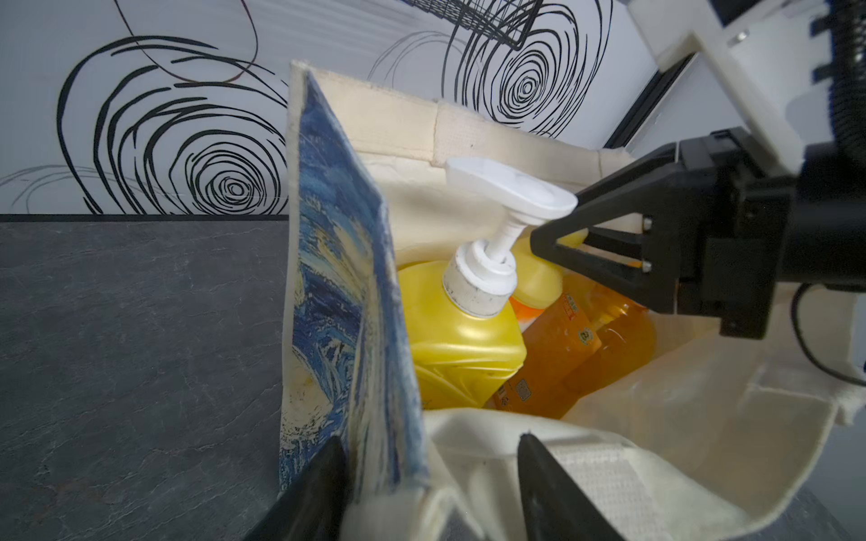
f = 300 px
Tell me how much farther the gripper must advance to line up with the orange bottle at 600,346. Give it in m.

0.139 m.

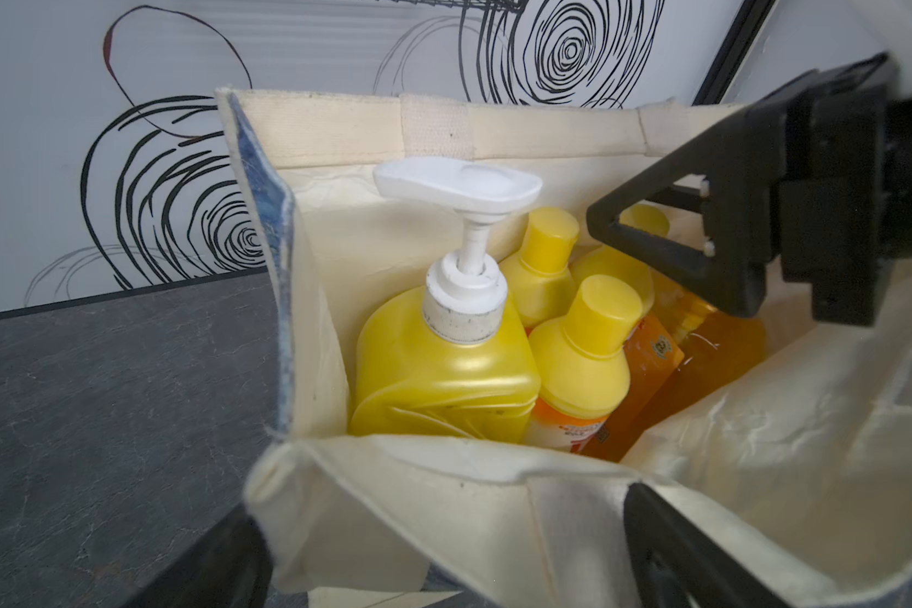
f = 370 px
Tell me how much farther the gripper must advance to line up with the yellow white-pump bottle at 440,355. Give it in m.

0.064 m.

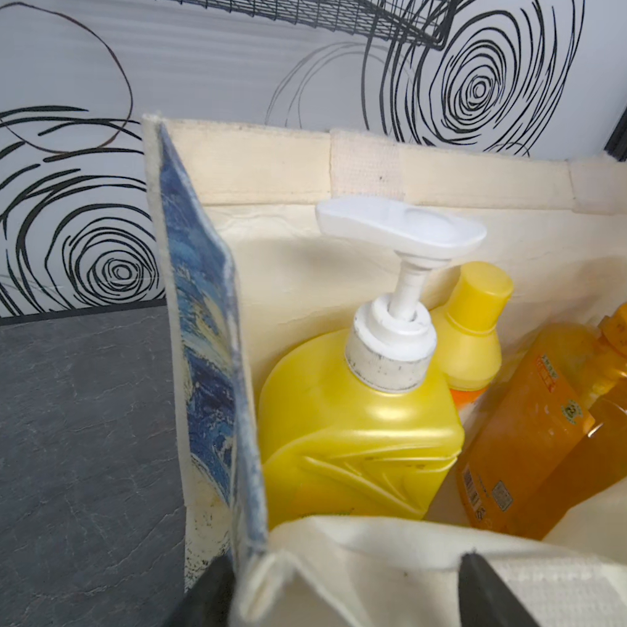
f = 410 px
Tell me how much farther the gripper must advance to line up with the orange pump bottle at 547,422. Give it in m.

0.160 m.

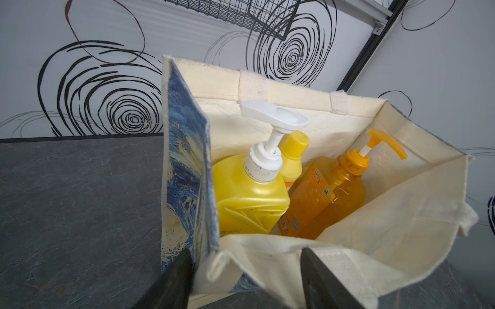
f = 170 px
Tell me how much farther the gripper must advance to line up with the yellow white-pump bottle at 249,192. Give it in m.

0.071 m.

